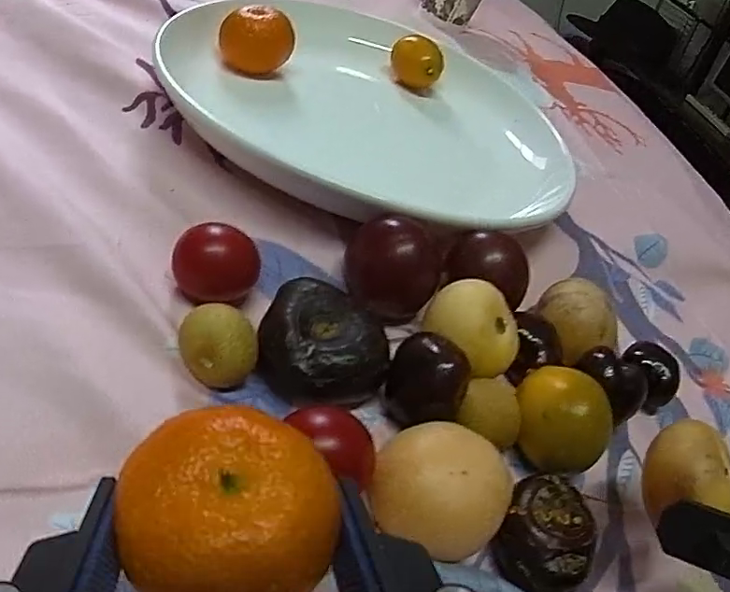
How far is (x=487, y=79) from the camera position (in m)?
0.405

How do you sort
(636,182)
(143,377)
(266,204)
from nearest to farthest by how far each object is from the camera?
(143,377)
(266,204)
(636,182)

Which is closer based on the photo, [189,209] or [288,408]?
[288,408]

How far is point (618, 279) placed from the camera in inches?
12.87

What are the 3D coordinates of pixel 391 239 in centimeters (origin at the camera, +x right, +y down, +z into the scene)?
(1.1, -2.2, 22.4)

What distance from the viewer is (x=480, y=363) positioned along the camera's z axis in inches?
8.19

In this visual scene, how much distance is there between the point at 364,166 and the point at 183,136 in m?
0.096

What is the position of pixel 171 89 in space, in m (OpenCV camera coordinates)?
(-0.086, -0.099, 0.248)

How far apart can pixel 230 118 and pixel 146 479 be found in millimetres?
239

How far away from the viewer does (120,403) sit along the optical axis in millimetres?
170

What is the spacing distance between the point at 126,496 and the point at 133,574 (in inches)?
0.61

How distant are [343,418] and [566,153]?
0.843ft

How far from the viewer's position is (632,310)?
313 millimetres

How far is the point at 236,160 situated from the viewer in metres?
0.244

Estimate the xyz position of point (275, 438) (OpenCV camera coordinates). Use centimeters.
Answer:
(-1.6, 2.7, 10.5)

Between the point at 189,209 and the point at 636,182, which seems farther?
the point at 636,182

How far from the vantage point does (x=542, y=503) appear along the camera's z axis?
180 mm

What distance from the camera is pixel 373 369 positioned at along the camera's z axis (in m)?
0.193

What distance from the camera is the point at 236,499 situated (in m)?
0.093

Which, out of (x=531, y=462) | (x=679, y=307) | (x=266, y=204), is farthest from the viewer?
(x=679, y=307)

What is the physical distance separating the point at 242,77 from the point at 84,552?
1.021ft

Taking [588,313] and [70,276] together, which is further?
[588,313]

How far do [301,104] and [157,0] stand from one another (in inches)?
7.01
